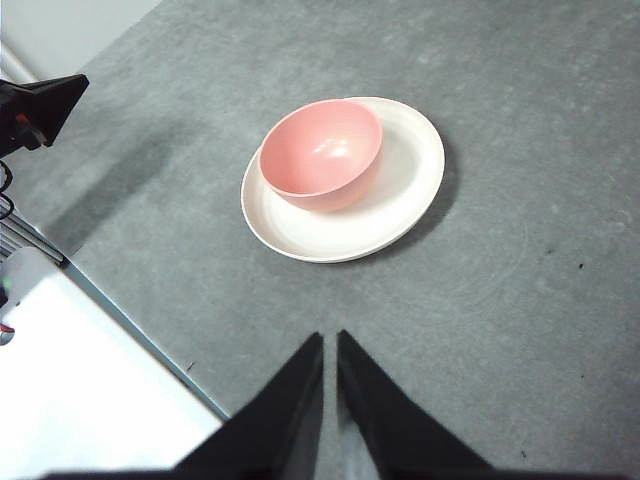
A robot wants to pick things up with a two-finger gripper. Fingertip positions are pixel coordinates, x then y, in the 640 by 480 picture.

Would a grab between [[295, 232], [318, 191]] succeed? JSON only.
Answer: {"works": true}

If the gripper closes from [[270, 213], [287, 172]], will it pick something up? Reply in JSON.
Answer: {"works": false, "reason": "slips"}

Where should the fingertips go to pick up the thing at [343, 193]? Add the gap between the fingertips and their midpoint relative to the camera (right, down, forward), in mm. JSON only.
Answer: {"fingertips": [[302, 236], [324, 188]], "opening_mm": 54, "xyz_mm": [-13, -24, 408]}

